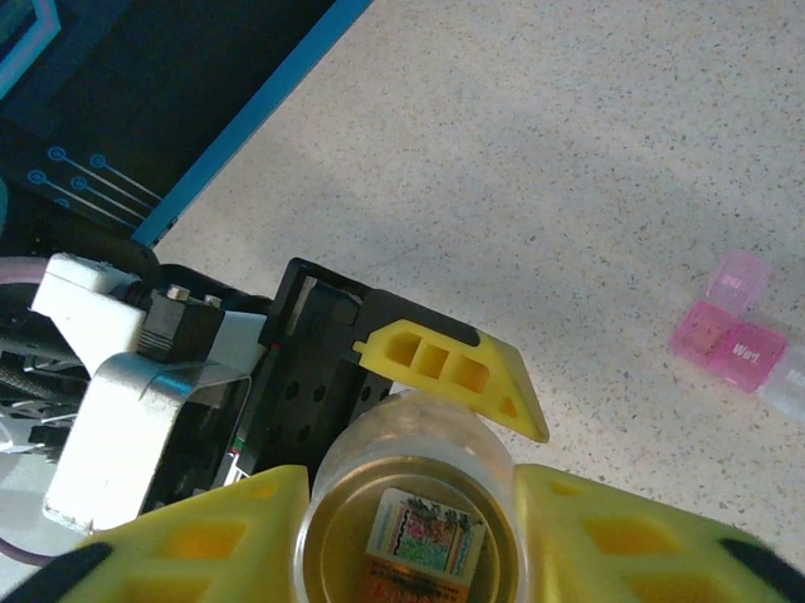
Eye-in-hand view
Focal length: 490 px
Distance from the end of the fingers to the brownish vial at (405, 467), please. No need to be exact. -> 1 centimetre
